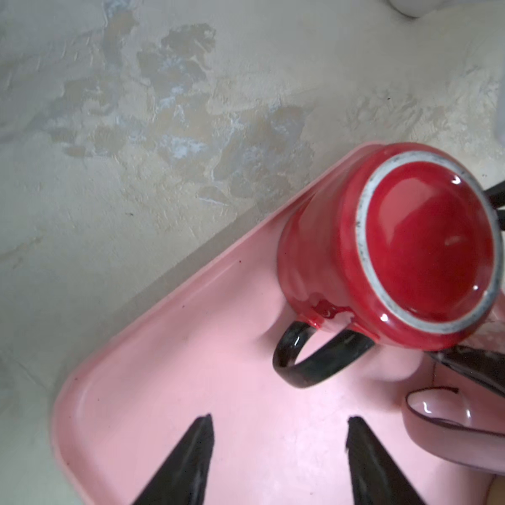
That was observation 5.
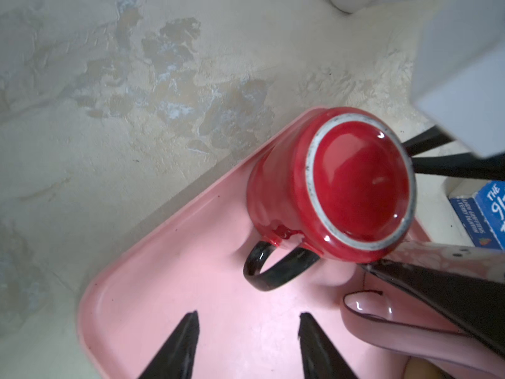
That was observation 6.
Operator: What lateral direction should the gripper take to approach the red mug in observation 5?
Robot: right
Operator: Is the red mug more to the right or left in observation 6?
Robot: right
